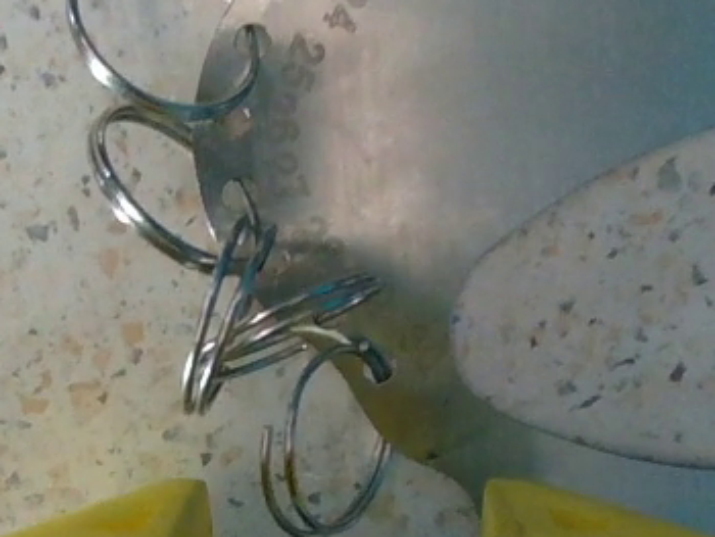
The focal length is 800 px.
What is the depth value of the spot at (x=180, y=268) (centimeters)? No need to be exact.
10 centimeters.
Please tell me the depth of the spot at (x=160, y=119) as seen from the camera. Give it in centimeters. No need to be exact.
9 centimeters.
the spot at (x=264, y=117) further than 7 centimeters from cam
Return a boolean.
True
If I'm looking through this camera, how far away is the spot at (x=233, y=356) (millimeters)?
101 millimeters.
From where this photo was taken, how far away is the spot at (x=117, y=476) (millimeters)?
100 millimeters.
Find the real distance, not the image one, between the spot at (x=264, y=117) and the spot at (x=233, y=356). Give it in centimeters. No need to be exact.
3 centimeters.
